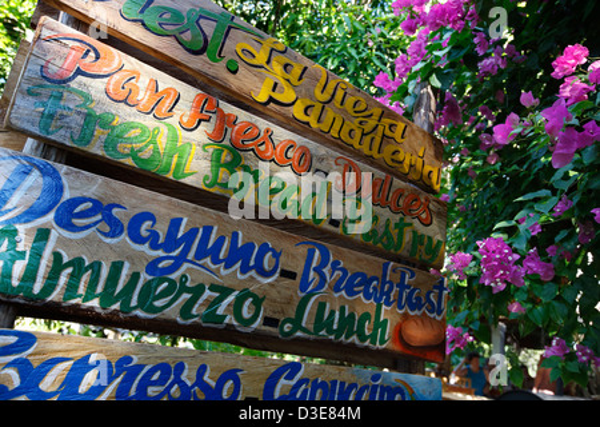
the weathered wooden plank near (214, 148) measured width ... 0.18m
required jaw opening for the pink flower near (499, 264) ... 0.11m
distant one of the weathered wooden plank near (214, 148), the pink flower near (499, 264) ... the pink flower
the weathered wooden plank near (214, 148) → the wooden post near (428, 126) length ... 0.74m
